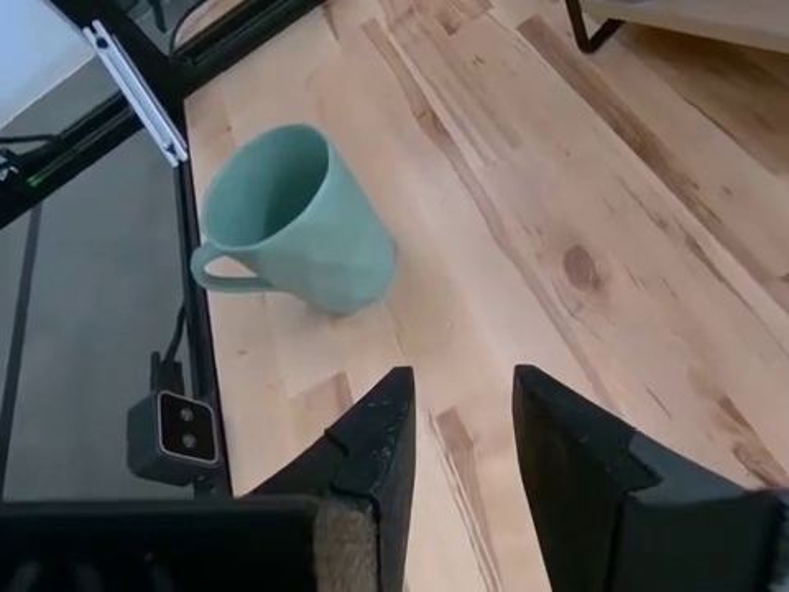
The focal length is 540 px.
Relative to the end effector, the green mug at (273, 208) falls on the left.
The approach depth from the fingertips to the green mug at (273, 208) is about 9.8 inches.
